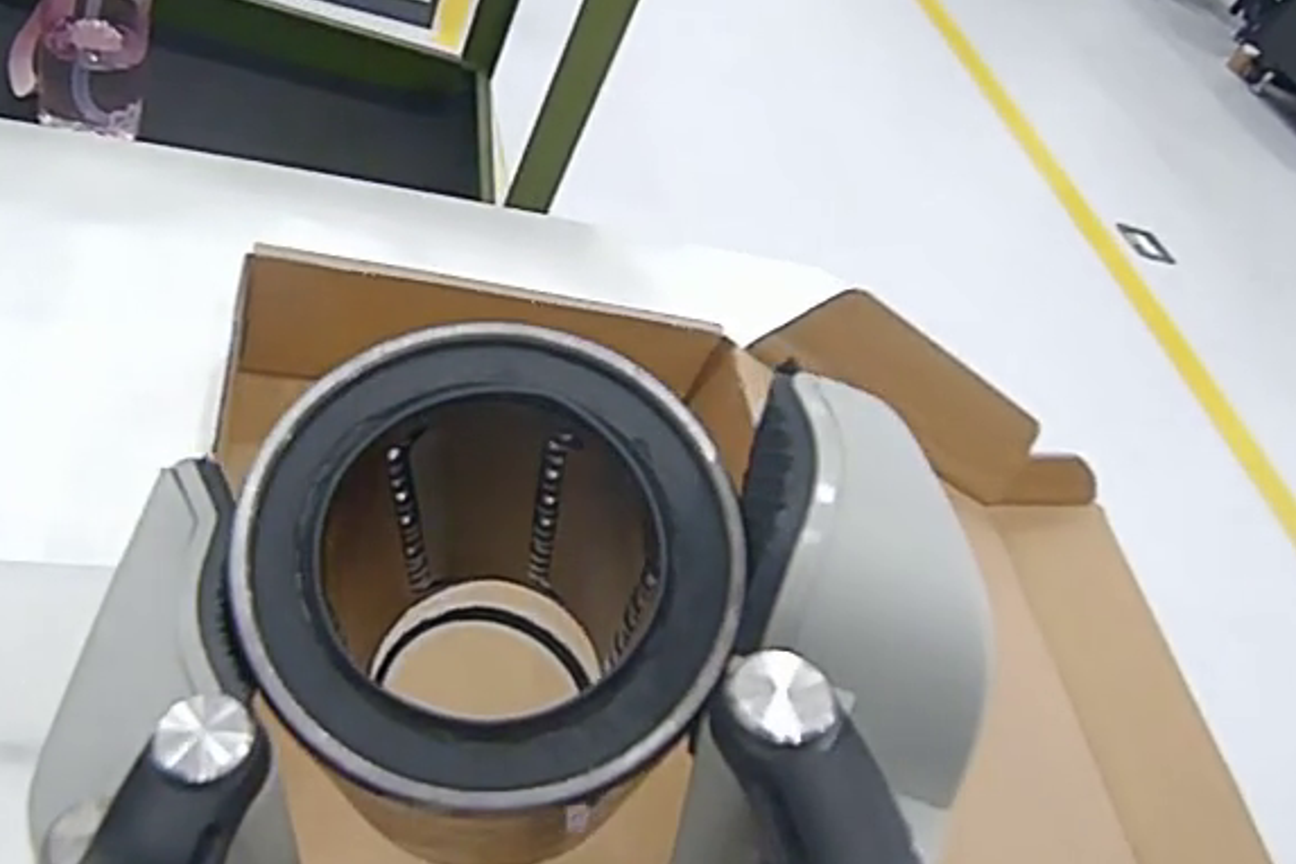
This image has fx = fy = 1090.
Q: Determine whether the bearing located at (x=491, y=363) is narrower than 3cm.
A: no
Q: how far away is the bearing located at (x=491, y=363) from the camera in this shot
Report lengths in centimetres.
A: roughly 11.4cm
